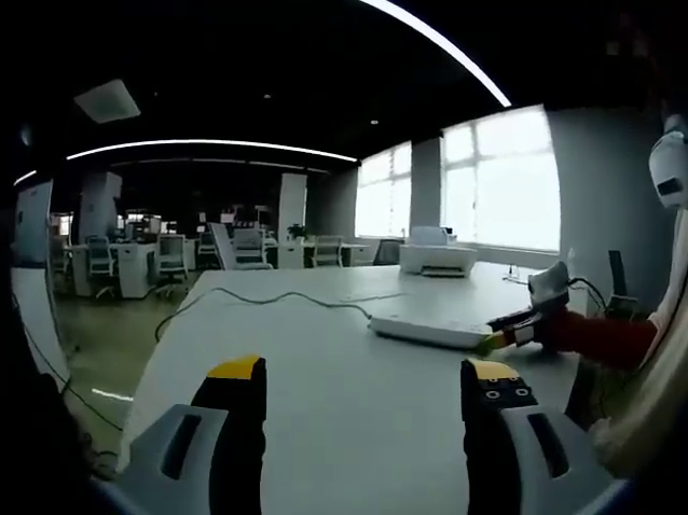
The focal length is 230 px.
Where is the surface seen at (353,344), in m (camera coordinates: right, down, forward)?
(0.015, 0.152, 0.378)

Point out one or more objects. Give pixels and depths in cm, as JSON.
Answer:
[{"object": "strip", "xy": [431, 326], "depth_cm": 36.3}, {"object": "printer", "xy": [438, 256], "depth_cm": 113.3}]

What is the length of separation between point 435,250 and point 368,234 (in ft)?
11.746

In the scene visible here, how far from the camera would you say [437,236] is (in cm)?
140.9

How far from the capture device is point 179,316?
1.303ft

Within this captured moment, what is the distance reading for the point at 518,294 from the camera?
680 mm

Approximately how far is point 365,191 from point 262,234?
101.85 inches

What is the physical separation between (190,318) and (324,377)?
0.335m

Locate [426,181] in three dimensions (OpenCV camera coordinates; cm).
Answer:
(127.8, -119.4, 324.3)

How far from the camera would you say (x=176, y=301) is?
239.8cm

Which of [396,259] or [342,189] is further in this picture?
[342,189]

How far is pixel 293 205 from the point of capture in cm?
581.5

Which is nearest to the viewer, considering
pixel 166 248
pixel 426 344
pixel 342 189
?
pixel 426 344

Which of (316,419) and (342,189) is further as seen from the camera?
(342,189)

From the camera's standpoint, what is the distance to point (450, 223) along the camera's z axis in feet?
9.742

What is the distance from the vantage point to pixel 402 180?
3773 millimetres

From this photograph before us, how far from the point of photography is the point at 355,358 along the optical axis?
1.084ft

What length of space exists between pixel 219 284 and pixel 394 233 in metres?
3.599
